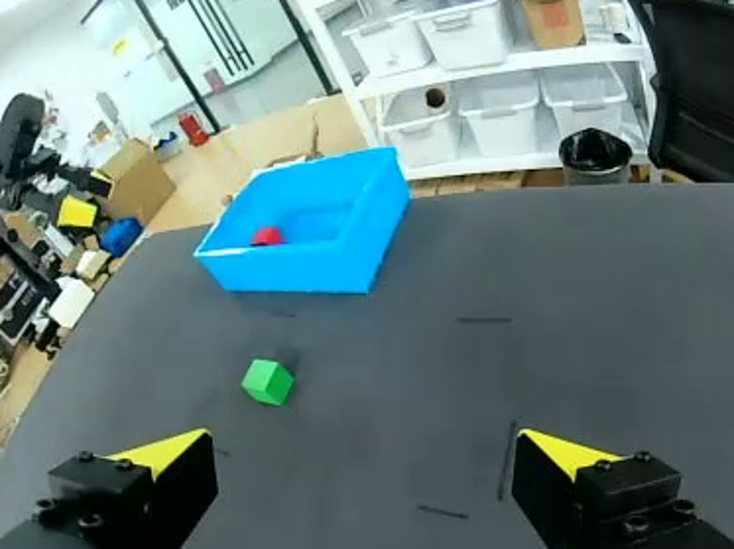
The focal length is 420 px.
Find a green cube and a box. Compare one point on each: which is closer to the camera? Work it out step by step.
Green cube: pixel (264, 382), depth ≈ 34.7 cm
Box: pixel (305, 262), depth ≈ 40.6 cm
Compare the depths: 34.7 < 40.6
Closer: green cube
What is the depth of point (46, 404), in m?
0.536
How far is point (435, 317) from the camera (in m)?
0.363
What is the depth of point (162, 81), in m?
3.618
